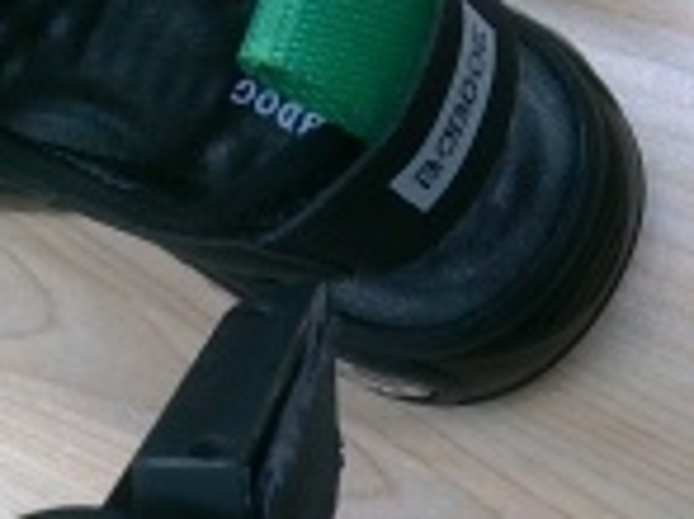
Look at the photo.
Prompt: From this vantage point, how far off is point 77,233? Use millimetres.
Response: 213 millimetres

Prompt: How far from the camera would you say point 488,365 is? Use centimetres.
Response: 16.8 centimetres

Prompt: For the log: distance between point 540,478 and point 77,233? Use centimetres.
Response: 10.4 centimetres

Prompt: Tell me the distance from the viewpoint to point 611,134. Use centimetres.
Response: 16.6 centimetres

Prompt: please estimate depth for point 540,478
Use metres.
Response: 0.182 metres

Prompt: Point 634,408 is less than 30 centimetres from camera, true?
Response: yes

